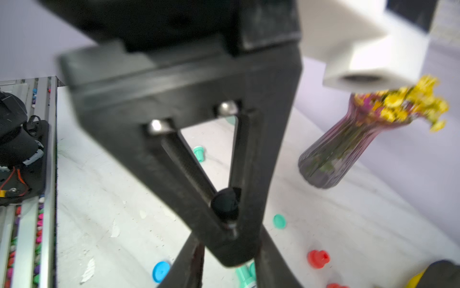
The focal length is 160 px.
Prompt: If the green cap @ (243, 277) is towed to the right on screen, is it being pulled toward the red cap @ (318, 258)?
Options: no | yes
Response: yes

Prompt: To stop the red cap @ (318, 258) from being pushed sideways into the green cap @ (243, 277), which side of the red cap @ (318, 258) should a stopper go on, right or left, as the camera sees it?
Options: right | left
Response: left

